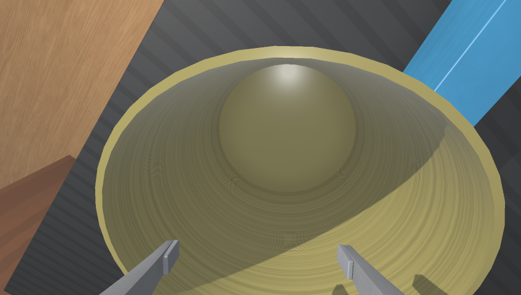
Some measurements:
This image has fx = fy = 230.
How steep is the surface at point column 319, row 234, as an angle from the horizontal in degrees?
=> Roughly 84 deg.
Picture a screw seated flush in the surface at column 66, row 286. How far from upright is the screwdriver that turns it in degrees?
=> Roughly 0 deg.
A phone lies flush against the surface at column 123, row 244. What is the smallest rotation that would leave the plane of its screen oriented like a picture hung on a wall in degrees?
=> Roughly 0 deg.
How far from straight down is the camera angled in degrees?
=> Roughly 25 deg.
